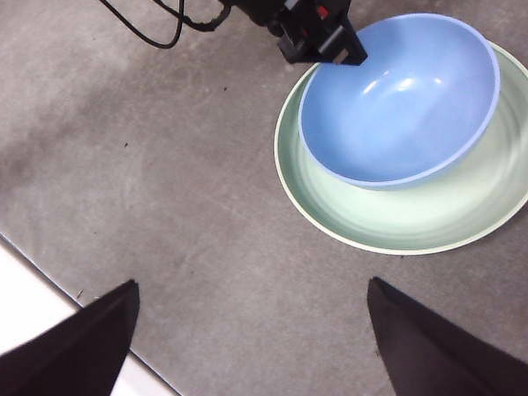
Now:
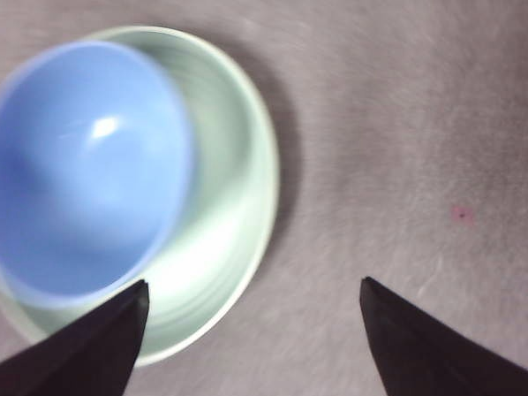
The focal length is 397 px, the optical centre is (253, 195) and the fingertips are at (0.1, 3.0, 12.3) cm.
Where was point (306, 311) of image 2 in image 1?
[511, 283]
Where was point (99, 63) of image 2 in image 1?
[444, 36]
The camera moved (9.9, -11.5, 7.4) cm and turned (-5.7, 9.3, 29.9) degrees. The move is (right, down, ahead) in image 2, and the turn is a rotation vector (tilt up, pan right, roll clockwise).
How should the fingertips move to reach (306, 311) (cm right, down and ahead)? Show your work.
Same point in image 1: (511, 283)
Lens distortion: small
Corrected for the turn = (511, 283) rotated by (5.7, -9.3, -29.9) degrees = (428, 127)
Shift in y = 127 - 311 = -184 px
Pixels from centre = 127 - 195 = -68 px
Depth = (focal length · move down - pixels from centre · move ahead) / shift = (397 · (-11.5) - (-68) · 7.4) / (-184) = (-4565.5 - (-503.2)) / (-184) = -4062.3 / (-184) = 22.1 cm
Right of the camera = (x - centre x) · depth / focal length = (306 - 253) · 22.1 / 397 = 3.0 cm
Down from the camera = (y - centre y) · depth / focal length = (311 - 195) · 22.1 / 397 = 6.5 cm
From the fingertips = (right, down, depth) - fingertips = (3.0, 6.5, 22.1) - (0.1, 3.0, 12.3) = (2.9, 3.5, 9.8) cm
Between the fingers? no
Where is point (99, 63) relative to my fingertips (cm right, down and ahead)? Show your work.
Same point in image 1: (444, 36)
Lens distortion: small
Corrected for the turn = (444, 36) rotated by (5.7, -9.3, -29.9) degrees = (268, -62)
Shift in x = 268 - 99 = 169 px
Pixels from centre = 268 - 253 = 15 px
Depth = (focal length · move right - pixels from centre · move ahead) / shift = (397 · 9.9 - 15 · 7.4) / 169 = (3930.3 - 111) / 169 = 3819.3 / 169 = 22.6 cm
Right of the camera = (x - centre x) · depth / focal length = (99 - 253) · 22.6 / 397 = -8.8 cm
Down from the camera = (y - centre y) · depth / focal length = (63 - 195) · 22.6 / 397 = -7.5 cm
From the fingertips = (right, down, depth) - fingertips = (-8.8, -7.5, 22.6) - (0.1, 3.0, 12.3) = (-8.9, -10.5, 10.3) cm
Between the fingers? no
